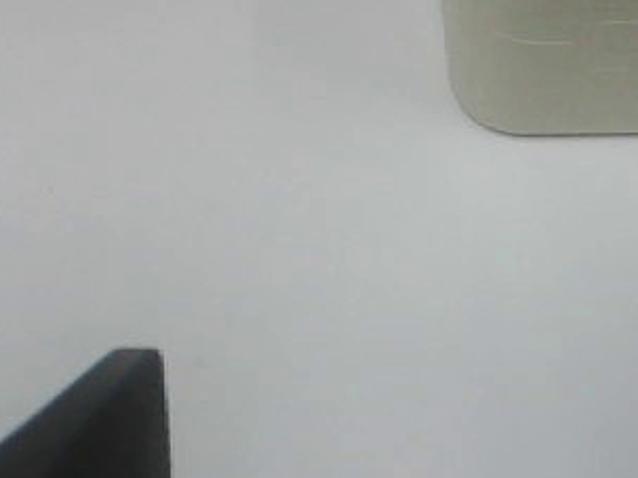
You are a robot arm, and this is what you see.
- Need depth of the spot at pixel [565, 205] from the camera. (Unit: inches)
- 17.2 in or so.
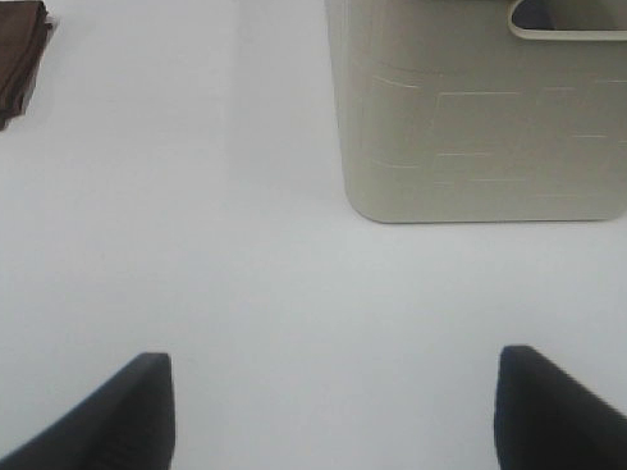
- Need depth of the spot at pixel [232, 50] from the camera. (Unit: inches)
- 23.1 in or so.
